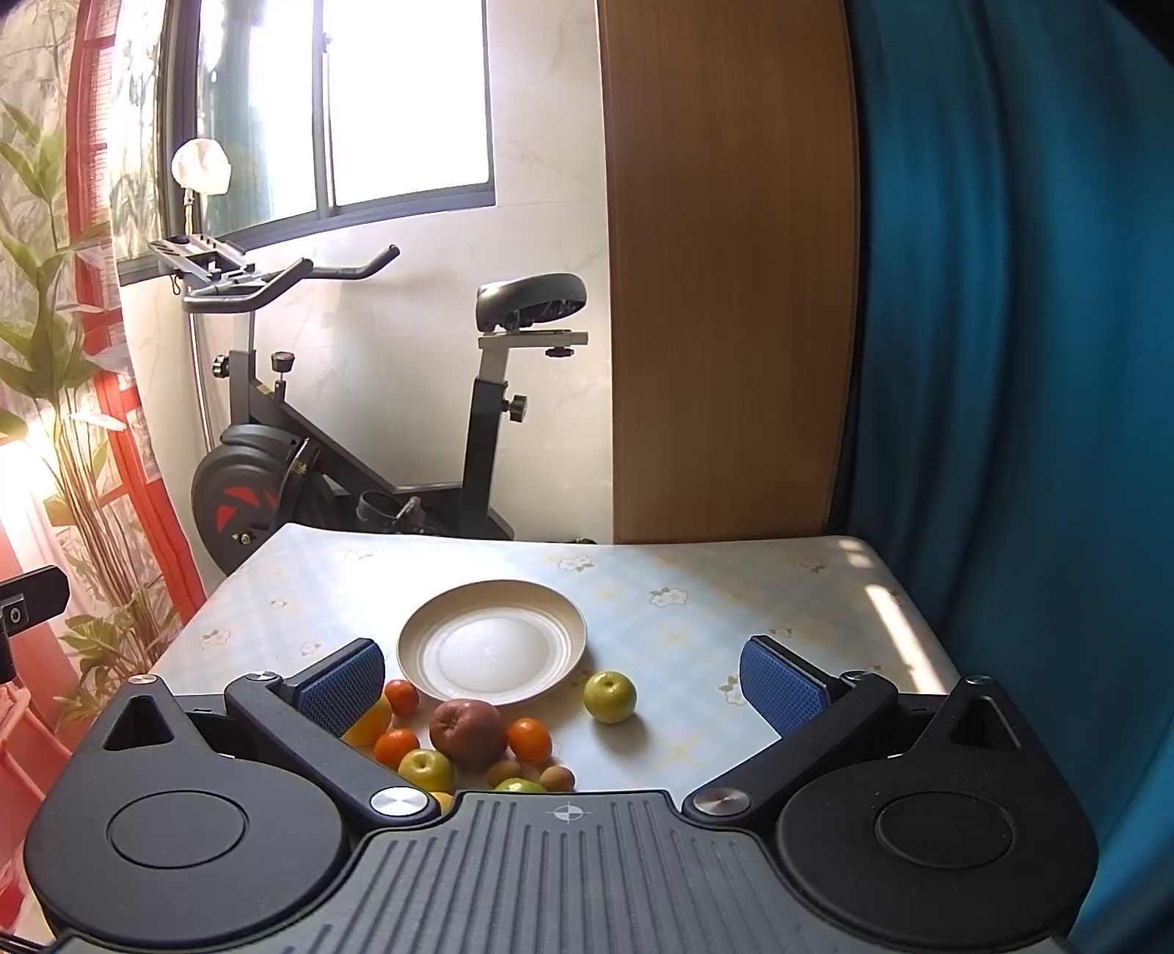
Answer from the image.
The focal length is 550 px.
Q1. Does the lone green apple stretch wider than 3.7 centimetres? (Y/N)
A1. Y.

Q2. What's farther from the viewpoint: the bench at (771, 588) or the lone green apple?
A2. The bench.

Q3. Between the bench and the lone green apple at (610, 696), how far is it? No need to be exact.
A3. Roughly 29 centimetres.

